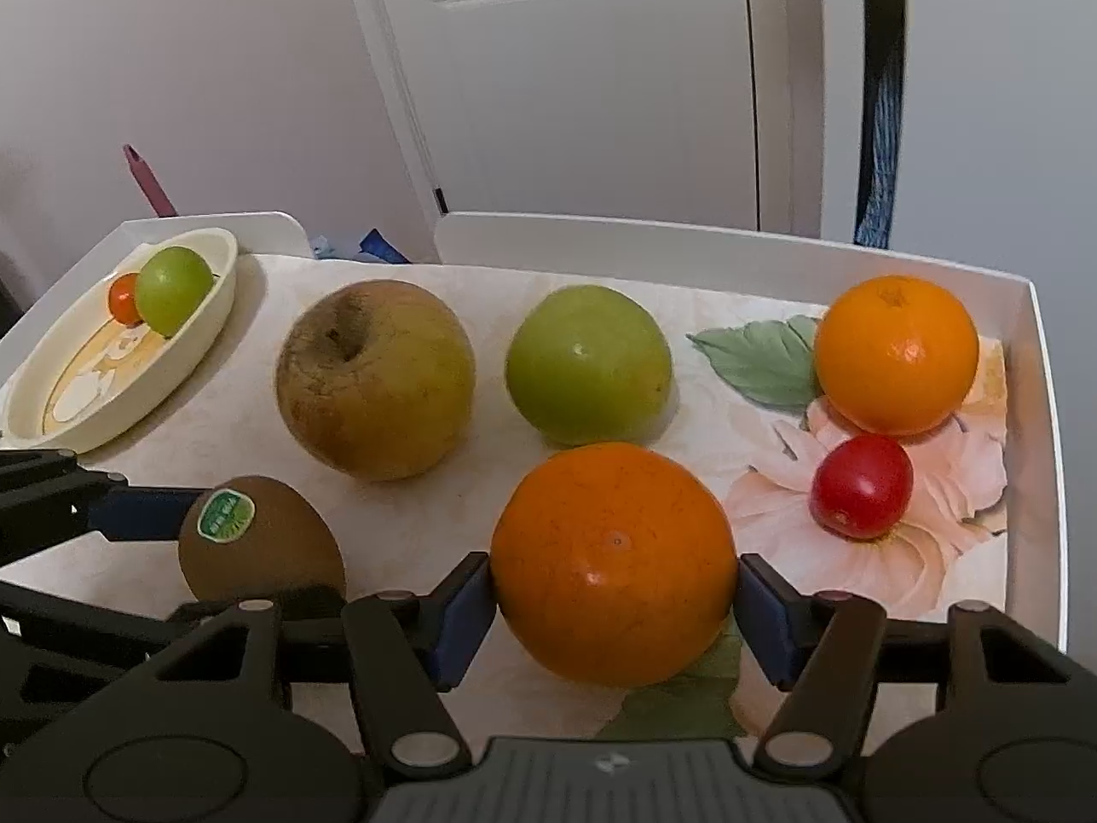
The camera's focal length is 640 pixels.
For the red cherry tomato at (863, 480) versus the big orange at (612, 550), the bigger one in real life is the big orange.
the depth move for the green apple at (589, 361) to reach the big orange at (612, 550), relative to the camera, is closer
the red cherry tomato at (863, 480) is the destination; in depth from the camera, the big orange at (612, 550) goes farther
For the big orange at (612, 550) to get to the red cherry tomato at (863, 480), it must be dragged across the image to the right.
